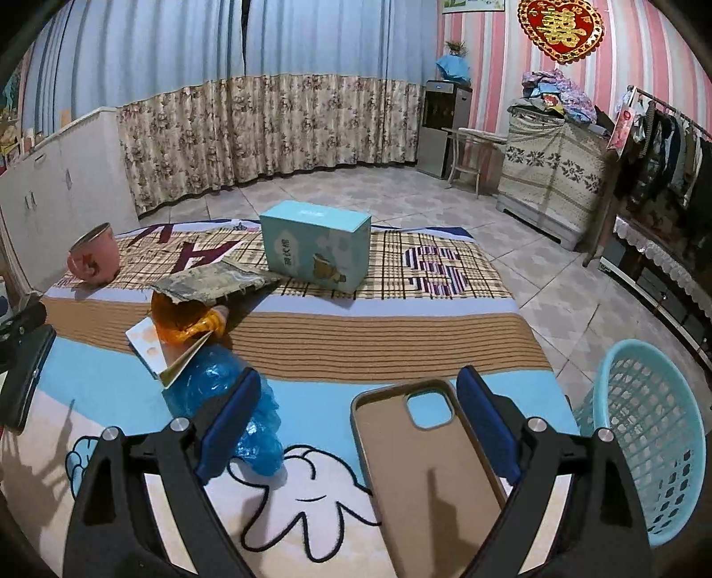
From the look of it, the grey foil packet at x=214, y=282 is 232 mm from the camera.
In this image, the depth of the teal box at x=314, y=245 is roughly 259 mm.
Seen from the camera, the tan phone case at x=423, y=463 lies at a depth of 143 mm.
The spot at x=525, y=104 has a depth from the camera of 1333 mm.
From the camera's viewpoint, the closer of the crumpled blue plastic bag at x=211, y=375 and the spot at x=360, y=146 is the crumpled blue plastic bag at x=211, y=375.
Of the spot at x=414, y=118 and the flat white carton at x=163, y=356, the camera is closer to the flat white carton at x=163, y=356.
The estimated distance from the grey foil packet at x=214, y=282 to the teal box at x=314, y=245 is 103 mm.
